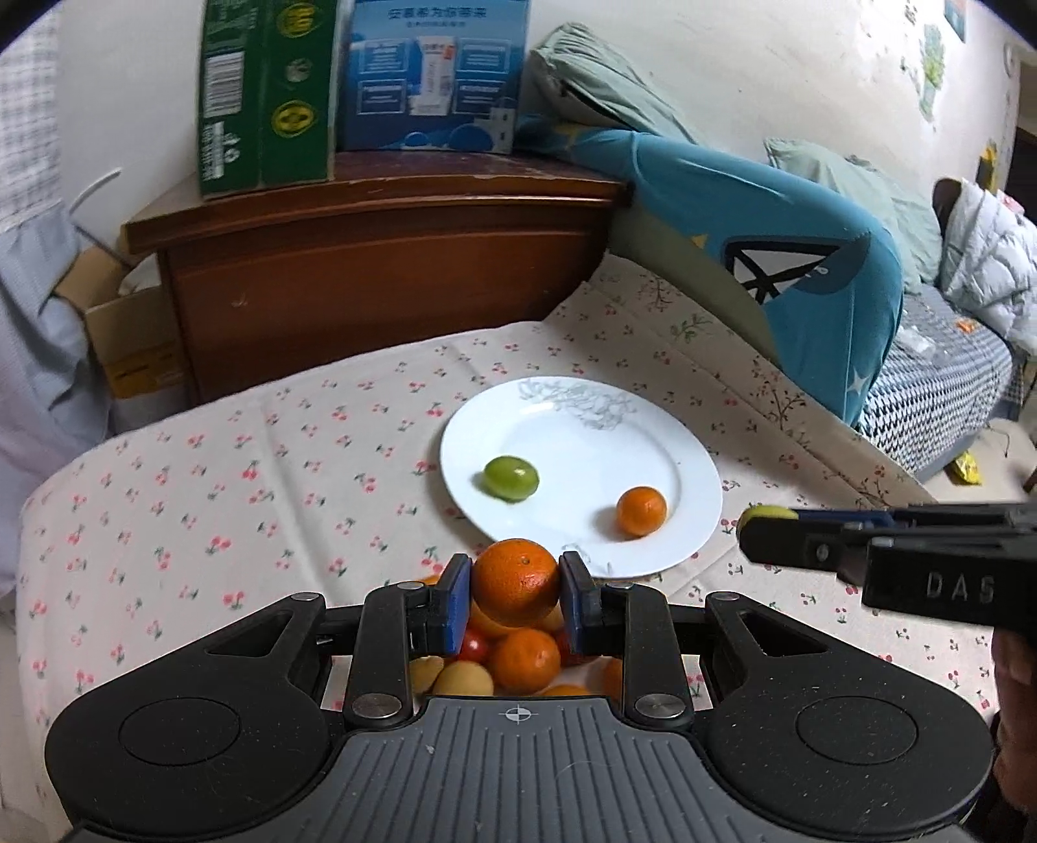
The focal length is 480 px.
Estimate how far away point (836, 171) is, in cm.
81.0
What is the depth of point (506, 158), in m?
0.511
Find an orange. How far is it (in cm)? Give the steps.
Position in the image: (516, 581)
Edges: (516, 539), (516, 628)
Span in the image = 628 − 539 = 89 px
Physical span ≈ 2.7 cm
Distance from the camera = focal length × physical span / span in the image = 480 × 2.7 / 89 = 14.6 cm
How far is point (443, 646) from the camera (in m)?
0.104
